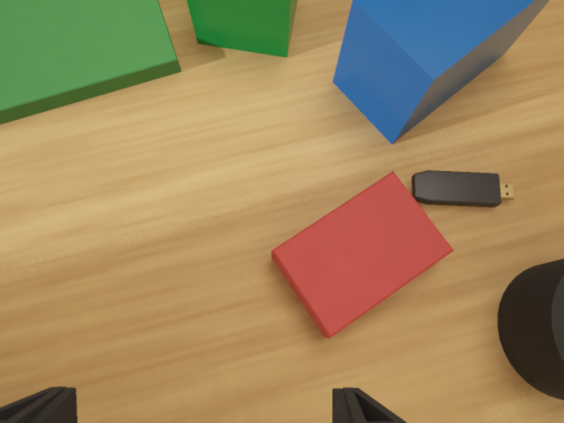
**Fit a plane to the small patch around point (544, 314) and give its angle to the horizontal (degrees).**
90

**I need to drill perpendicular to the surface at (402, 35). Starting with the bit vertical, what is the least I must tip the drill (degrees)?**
0

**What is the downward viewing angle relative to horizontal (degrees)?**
75

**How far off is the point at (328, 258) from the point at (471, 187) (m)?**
0.08

